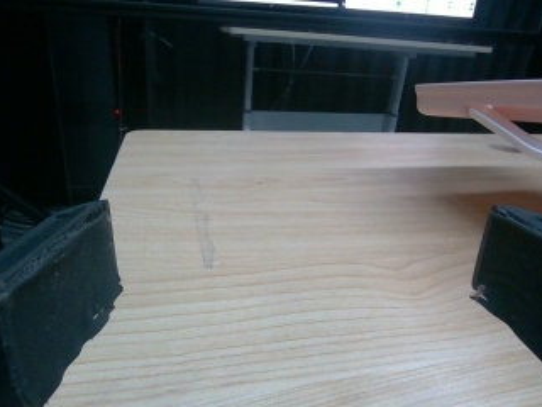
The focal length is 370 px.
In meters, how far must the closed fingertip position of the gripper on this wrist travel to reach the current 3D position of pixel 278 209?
0.187

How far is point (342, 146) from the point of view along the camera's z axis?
1.542ft

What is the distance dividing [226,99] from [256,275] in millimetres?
1018

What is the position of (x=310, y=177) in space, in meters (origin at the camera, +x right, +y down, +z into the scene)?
(0.039, -0.026, 0.369)

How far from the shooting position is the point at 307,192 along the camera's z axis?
0.334 meters

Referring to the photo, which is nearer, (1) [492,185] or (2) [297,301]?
(2) [297,301]

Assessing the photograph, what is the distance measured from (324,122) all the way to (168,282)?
104.4cm

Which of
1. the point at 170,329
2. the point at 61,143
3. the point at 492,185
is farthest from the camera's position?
the point at 61,143

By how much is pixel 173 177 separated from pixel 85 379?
217 millimetres

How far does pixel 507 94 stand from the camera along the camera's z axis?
0.281 metres

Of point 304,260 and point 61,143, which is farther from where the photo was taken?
point 61,143

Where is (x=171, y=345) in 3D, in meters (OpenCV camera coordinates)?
(-0.046, 0.066, 0.169)

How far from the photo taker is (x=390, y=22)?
3.130 ft

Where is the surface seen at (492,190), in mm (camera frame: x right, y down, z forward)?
(221, -13, 372)

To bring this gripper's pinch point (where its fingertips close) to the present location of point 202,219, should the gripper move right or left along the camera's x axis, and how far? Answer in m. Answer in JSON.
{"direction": "left", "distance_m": 0.058}

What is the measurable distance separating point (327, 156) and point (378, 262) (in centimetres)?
20.7

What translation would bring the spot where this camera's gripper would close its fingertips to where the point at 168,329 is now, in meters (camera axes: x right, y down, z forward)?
(-0.056, 0.054, 0.063)

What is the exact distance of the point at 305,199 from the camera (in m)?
0.322

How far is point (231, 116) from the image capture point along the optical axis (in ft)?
3.921

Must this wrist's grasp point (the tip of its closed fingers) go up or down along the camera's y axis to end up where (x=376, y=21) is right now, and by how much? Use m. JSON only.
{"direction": "up", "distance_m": 0.480}

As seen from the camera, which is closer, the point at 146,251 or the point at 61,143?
the point at 146,251

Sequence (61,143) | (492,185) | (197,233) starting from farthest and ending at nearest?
1. (61,143)
2. (492,185)
3. (197,233)

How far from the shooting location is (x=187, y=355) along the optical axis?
164mm

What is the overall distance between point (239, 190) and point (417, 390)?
0.213m

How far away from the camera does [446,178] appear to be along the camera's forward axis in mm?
393

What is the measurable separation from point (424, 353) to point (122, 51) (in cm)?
100.5

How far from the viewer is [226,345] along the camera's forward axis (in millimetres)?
172
